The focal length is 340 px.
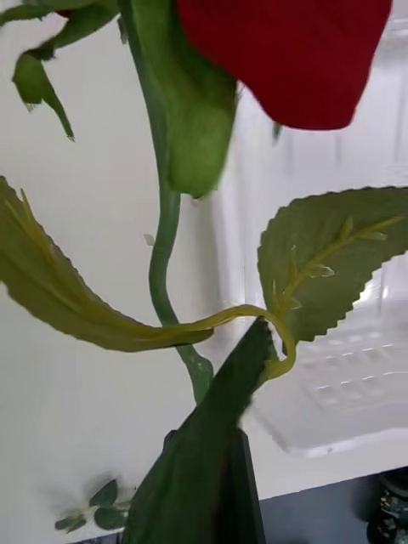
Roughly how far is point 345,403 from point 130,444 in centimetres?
26.1

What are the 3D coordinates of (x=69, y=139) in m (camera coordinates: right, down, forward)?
(-0.108, -0.111, 0.275)

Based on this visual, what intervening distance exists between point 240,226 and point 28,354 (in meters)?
0.255

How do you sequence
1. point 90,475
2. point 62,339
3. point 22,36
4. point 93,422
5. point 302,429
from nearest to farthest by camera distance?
point 22,36 → point 302,429 → point 62,339 → point 93,422 → point 90,475

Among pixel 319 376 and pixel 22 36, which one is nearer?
pixel 22 36

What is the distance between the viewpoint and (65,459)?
408 mm

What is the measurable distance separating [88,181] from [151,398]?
9.93 inches

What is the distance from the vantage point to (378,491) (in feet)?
5.189

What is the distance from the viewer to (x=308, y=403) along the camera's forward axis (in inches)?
13.38

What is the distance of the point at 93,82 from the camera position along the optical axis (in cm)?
26.3

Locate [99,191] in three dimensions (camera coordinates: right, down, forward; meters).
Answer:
(-0.088, -0.072, 0.295)

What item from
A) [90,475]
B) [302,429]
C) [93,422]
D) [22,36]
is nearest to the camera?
[22,36]

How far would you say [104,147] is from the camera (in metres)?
0.282

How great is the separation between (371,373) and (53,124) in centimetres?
39.6

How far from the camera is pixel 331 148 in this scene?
1.008 ft

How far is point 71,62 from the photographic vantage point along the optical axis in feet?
0.837

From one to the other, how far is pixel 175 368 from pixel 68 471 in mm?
201

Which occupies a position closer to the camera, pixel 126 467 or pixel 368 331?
pixel 368 331

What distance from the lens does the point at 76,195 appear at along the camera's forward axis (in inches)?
11.54

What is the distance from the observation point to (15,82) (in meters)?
0.249

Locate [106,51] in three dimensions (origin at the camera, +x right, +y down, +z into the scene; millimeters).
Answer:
(-72, -172, 256)

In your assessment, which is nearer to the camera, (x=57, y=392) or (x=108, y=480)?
(x=57, y=392)

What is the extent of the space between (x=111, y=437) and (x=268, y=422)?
19.8cm
